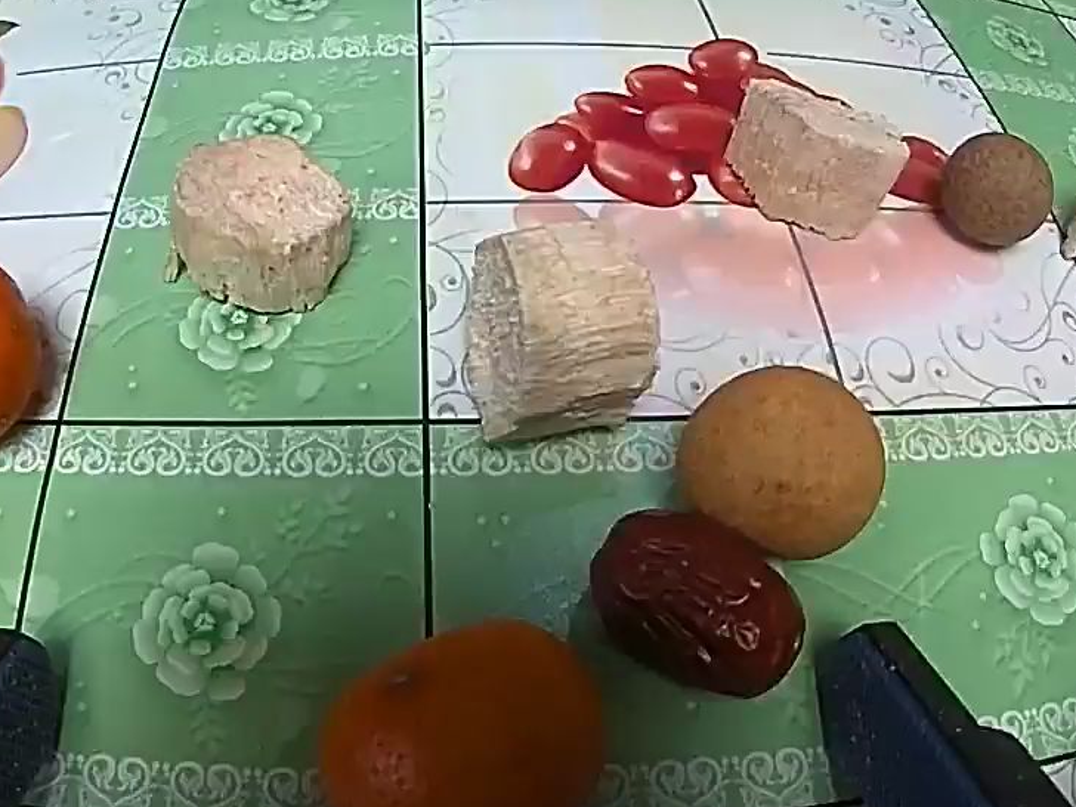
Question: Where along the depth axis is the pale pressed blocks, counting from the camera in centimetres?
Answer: I'd estimate 11.4 centimeters.

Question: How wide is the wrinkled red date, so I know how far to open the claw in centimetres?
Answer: Looks like 2.0 centimeters.

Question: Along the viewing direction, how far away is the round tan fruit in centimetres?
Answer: 10.7 centimeters.

